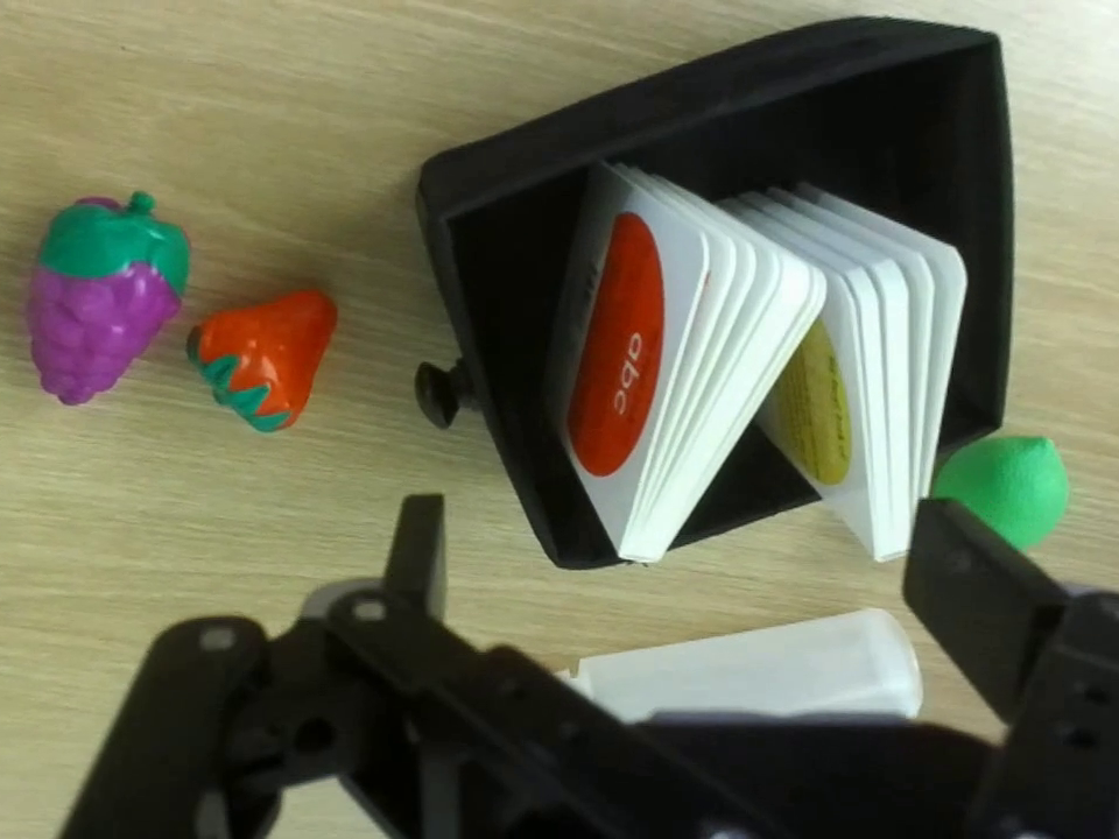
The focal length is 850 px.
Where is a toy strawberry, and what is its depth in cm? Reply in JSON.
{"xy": [266, 355], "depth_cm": 27.8}
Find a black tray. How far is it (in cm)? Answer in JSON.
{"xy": [711, 87], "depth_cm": 25.1}
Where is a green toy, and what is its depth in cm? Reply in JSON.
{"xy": [1006, 487], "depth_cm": 35.4}
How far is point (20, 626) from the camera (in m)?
0.36
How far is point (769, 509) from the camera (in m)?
0.31
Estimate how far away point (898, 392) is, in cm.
23.2
